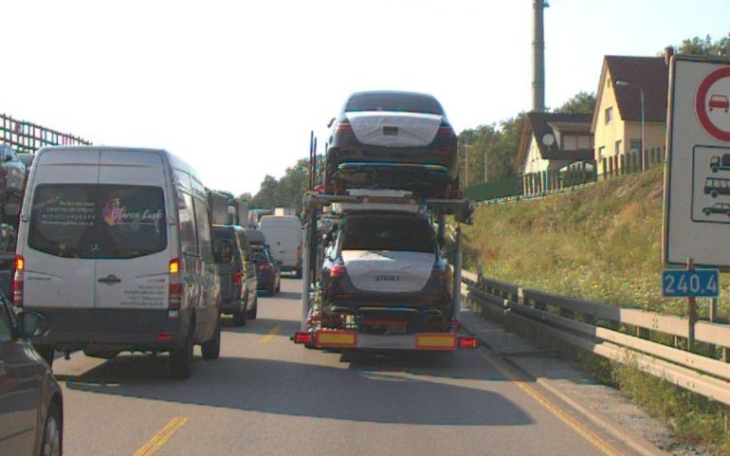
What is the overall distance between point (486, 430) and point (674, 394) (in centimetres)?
169

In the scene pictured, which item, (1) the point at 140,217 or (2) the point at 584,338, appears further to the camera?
(2) the point at 584,338

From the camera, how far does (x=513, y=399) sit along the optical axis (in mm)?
16557

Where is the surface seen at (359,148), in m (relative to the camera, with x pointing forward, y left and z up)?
(20.36, 0.07, 1.01)

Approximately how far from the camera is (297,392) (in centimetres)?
1718

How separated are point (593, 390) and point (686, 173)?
326 centimetres

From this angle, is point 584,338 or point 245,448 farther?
point 584,338

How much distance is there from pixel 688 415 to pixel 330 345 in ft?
27.3

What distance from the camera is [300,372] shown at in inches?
798

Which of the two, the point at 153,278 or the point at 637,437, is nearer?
the point at 637,437

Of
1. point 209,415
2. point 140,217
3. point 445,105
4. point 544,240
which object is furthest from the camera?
point 544,240

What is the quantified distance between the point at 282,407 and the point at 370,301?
5.19 m

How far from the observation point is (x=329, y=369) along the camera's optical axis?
20467 millimetres

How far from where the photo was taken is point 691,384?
13111 mm

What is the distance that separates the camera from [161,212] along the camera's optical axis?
17184 millimetres

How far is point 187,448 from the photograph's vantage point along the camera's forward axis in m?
11.9

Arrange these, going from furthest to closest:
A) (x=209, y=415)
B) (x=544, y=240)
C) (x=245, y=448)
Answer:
(x=544, y=240), (x=209, y=415), (x=245, y=448)

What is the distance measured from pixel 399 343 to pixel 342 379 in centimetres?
206

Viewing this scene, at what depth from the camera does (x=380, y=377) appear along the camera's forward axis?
19.4 m

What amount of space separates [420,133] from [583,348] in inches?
140

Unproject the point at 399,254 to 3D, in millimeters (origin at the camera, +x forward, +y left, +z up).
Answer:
(20795, -472, -344)

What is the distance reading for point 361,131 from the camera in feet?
67.5

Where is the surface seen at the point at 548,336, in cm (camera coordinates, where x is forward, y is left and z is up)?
(2629, -316, -177)
